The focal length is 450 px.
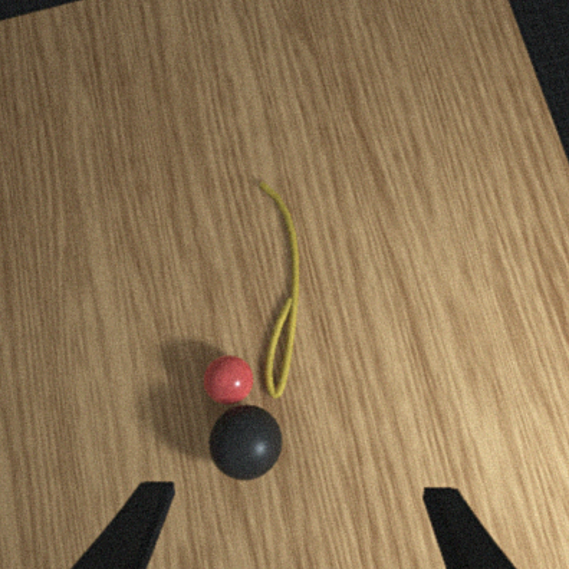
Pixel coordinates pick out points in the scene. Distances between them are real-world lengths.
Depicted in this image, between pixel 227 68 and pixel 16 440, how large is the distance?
395 mm

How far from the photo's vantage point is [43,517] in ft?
1.205

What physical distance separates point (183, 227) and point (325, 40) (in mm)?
231

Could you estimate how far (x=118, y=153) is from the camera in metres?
0.446

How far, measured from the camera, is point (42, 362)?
0.401 m

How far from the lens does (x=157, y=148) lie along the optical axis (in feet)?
1.453

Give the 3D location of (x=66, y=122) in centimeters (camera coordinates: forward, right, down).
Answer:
(46.0, -21.3, -15.7)

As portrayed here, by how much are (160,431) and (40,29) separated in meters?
0.427

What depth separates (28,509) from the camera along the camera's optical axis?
37.0 centimetres

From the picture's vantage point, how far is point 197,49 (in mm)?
466

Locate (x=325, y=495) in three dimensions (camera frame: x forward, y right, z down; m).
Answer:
(0.349, 0.033, 0.171)

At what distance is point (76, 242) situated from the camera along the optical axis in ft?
1.401

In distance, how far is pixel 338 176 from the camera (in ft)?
1.368

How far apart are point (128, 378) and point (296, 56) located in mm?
343
